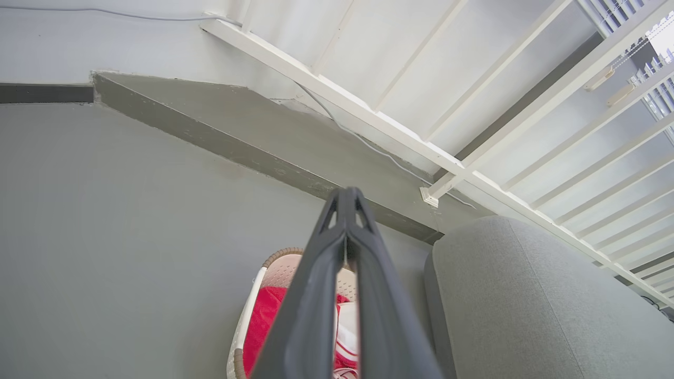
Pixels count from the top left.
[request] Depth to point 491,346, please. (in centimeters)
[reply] 48.0 cm.
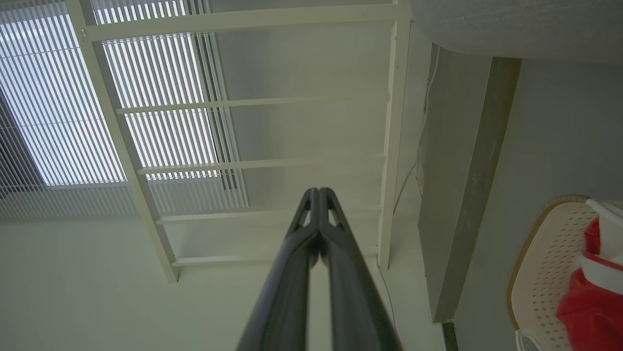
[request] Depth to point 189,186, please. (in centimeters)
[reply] 103.7 cm.
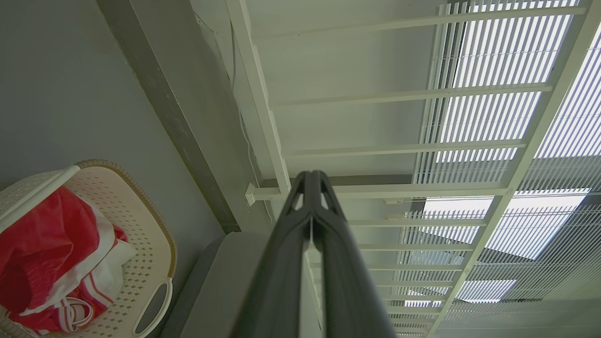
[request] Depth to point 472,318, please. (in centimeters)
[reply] 188.6 cm.
